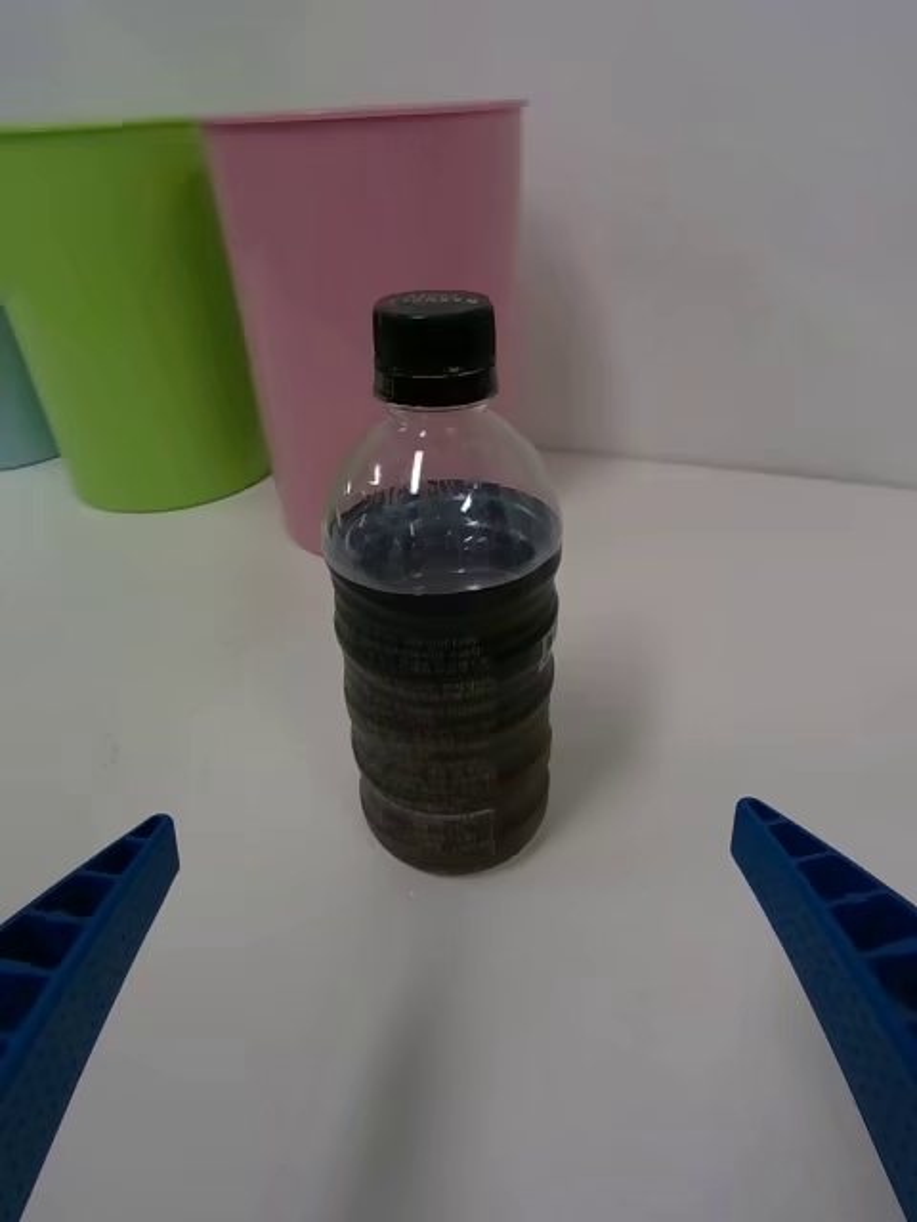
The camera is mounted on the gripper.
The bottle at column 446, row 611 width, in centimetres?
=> Approx. 6.2 cm.
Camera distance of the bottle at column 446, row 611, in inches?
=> Approx. 7.8 in.
